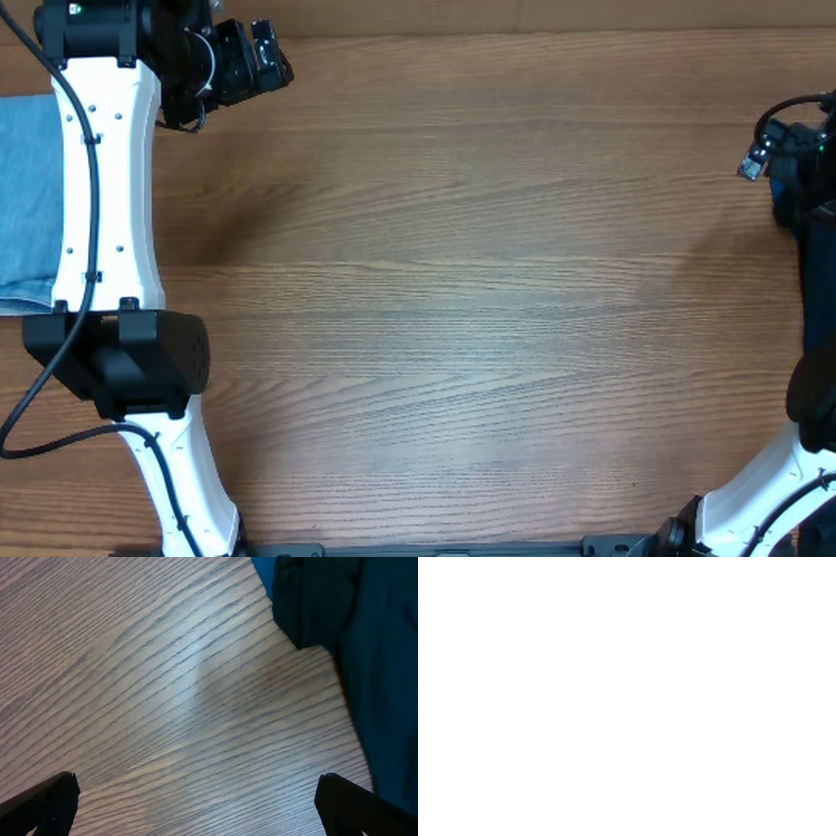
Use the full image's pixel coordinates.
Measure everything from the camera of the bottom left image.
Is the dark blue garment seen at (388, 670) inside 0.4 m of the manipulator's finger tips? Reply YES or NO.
YES
